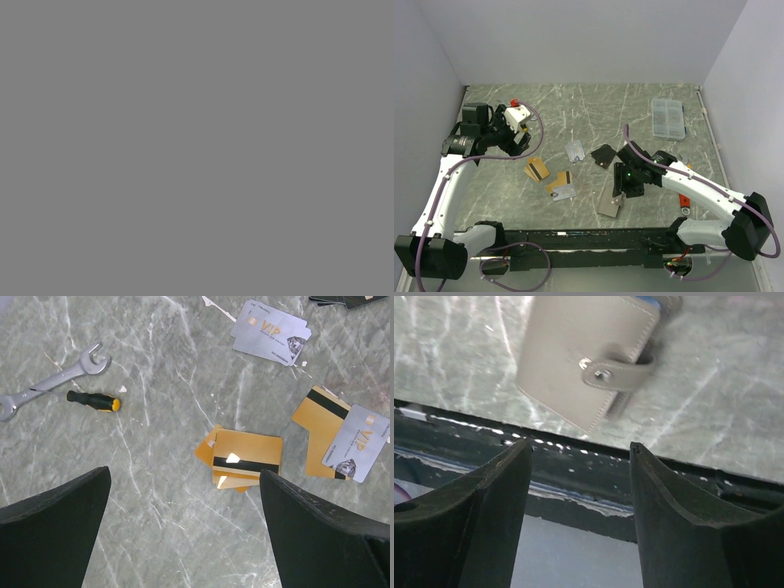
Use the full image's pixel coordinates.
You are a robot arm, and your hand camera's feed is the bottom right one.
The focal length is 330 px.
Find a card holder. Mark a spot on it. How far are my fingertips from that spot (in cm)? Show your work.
Where the fingertips would meet: pixel (578, 446), depth ~ 14.9 cm
Card holder: pixel (575, 338), depth ~ 20.1 cm
Forward = object depth - fingertip depth = 20.1 - 14.9 = 5.2 cm
Right of the fingertips ~ -0.4 cm
Down from the fingertips ~ -6.0 cm
Distance = sqrt(forward**2 + right**2 + down**2) = sqrt(5.2**2 + (-0.4)**2 + (-6.0)**2) = 7.9 cm
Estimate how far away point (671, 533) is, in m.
0.071
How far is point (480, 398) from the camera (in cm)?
28.3
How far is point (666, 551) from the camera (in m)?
0.077
